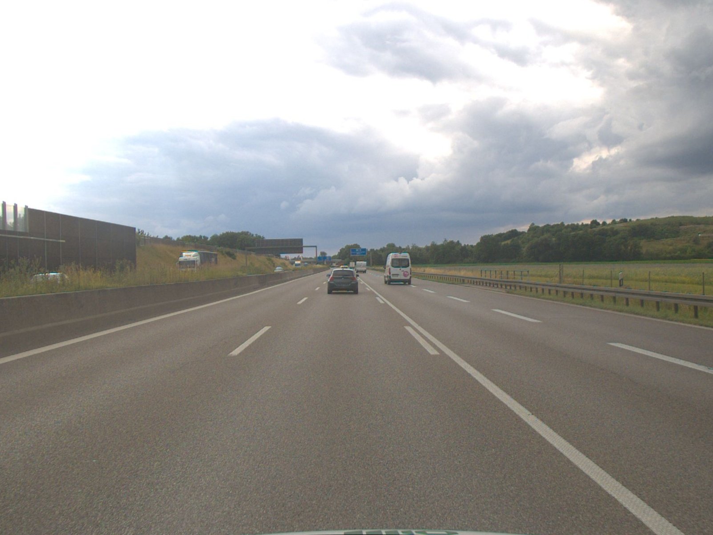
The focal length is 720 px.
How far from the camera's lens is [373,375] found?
10.4 metres

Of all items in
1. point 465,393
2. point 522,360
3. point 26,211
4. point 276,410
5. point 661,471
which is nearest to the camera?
point 661,471

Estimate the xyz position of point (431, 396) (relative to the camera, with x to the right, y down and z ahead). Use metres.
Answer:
(0.90, 1.48, 8.68)

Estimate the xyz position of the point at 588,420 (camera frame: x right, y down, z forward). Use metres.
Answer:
(2.38, 1.49, 7.35)

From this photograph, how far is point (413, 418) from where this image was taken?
7.39 metres

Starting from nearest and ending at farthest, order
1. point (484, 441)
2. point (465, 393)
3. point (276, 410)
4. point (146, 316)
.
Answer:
point (484, 441) → point (276, 410) → point (465, 393) → point (146, 316)

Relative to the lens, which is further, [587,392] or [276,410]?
[587,392]

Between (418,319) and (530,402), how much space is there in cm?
1303

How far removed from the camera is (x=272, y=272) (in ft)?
220

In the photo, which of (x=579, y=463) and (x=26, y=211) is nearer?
(x=579, y=463)

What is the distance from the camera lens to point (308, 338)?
51.3 ft

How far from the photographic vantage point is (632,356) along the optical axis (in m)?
12.6

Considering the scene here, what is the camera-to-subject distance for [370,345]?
47.1 feet

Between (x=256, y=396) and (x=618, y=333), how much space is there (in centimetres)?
1111

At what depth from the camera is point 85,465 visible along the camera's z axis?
18.4 ft

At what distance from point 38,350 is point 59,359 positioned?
4.65ft

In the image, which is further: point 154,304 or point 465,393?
point 154,304

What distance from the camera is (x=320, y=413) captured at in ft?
25.1

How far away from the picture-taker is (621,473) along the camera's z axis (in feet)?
18.0

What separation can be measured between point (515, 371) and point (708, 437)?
4.29m

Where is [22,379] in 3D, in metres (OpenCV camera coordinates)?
(-4.64, 1.48, 10.05)

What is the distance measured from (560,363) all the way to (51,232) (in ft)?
210

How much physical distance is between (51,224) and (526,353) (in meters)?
62.8
